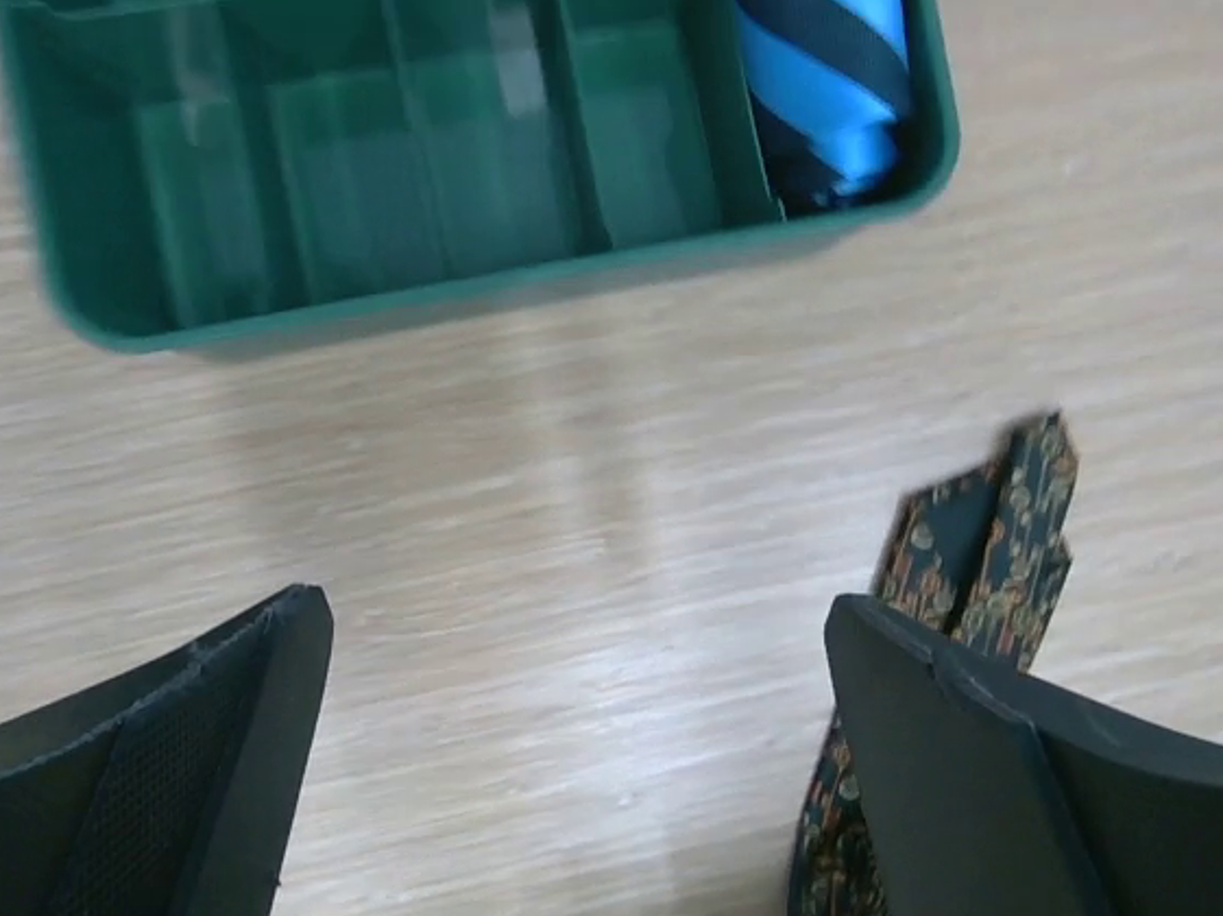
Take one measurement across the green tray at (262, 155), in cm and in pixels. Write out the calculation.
Physical size ≈ 30.4 cm
Edges: (22, 165), (951, 165)
Apparent size = 951 - 22 = 929 px
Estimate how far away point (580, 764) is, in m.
0.366
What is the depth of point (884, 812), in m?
0.124
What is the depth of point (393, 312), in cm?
35.4
